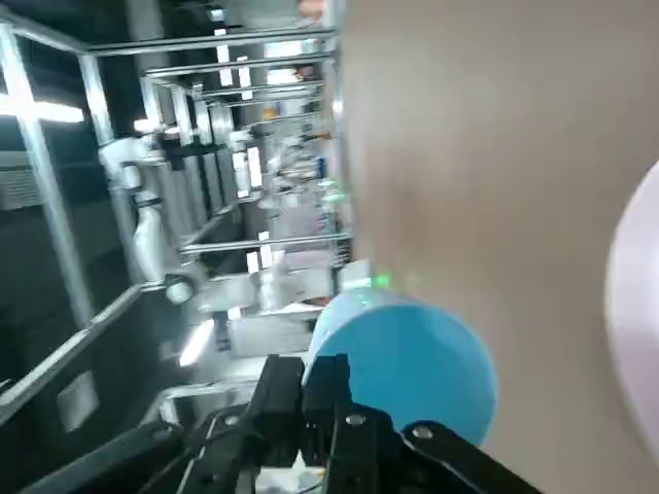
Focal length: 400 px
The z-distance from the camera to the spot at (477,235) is 17.0 in.
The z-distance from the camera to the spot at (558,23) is 10.2 in.
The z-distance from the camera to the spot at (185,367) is 208.4 in.
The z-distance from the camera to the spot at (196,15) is 247.1 in.
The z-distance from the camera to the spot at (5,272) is 126.6 in.
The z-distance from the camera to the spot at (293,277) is 54.2 in.
